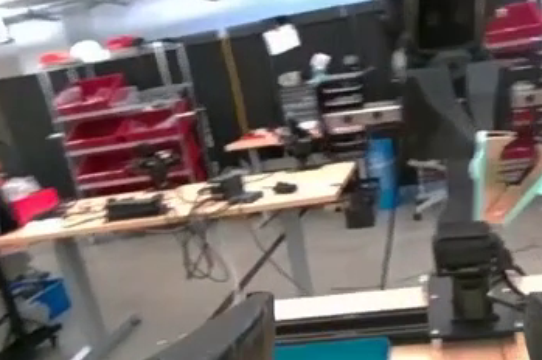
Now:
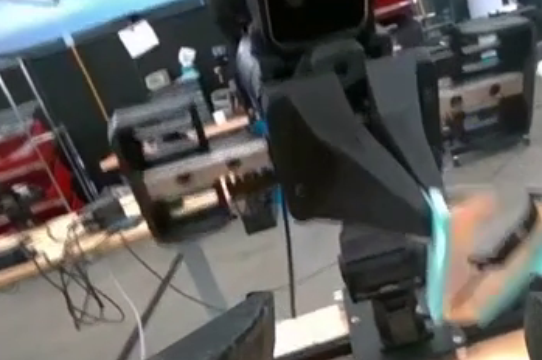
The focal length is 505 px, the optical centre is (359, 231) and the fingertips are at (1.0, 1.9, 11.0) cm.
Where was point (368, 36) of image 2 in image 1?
[477, 50]
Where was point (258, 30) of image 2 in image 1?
[410, 39]
